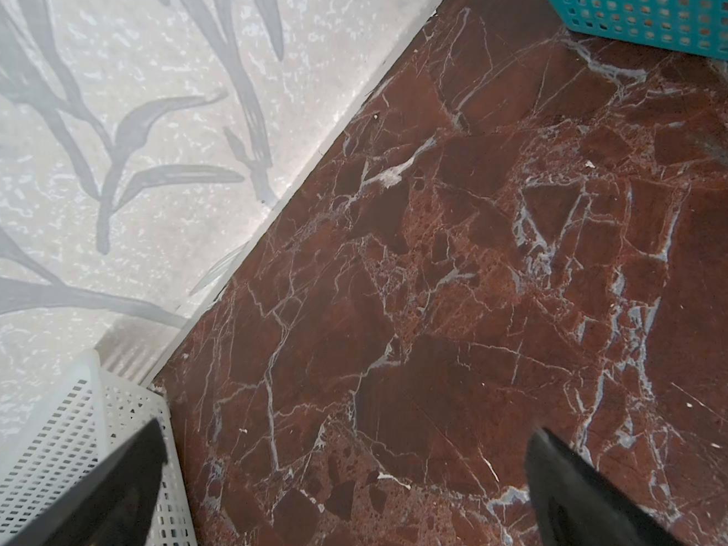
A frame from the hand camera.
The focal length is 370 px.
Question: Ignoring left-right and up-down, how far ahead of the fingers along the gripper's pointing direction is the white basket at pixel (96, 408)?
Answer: 182 millimeters

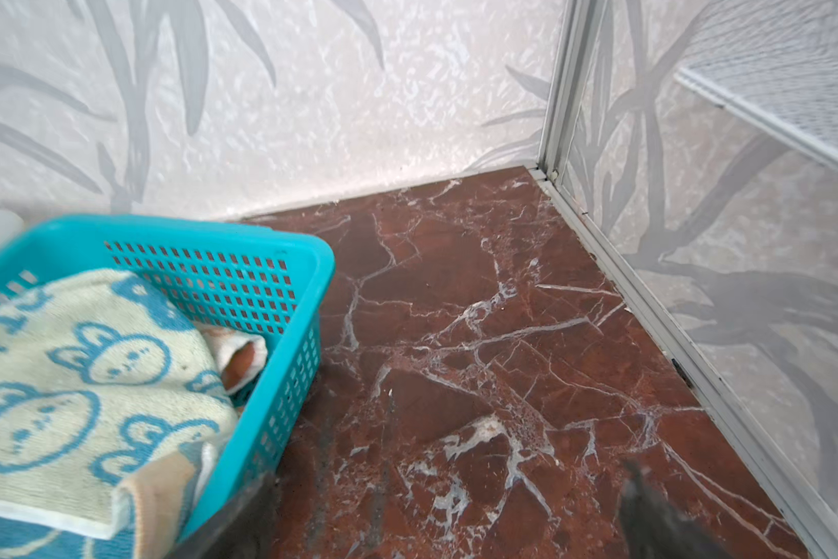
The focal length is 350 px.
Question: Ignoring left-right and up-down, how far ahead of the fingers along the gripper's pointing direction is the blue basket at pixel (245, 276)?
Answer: 201 millimeters

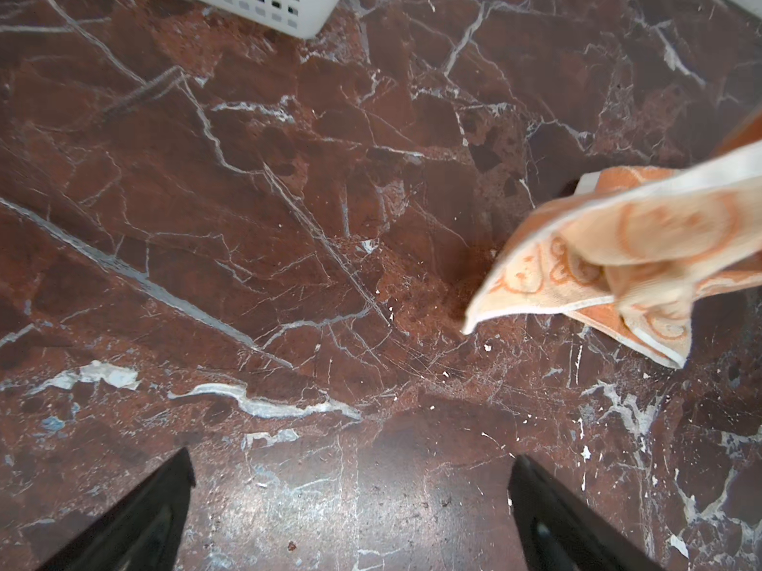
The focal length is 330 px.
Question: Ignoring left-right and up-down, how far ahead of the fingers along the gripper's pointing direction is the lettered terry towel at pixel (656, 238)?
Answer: 120 millimeters

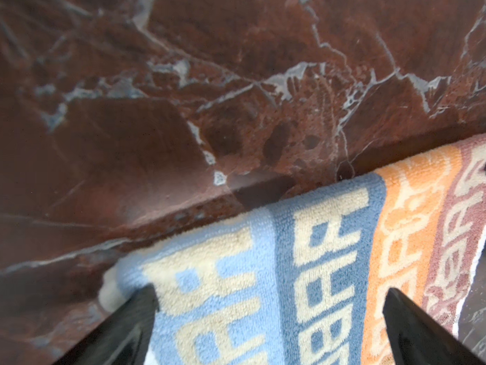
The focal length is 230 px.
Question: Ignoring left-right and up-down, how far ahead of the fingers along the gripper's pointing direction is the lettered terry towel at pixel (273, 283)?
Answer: 19 millimeters

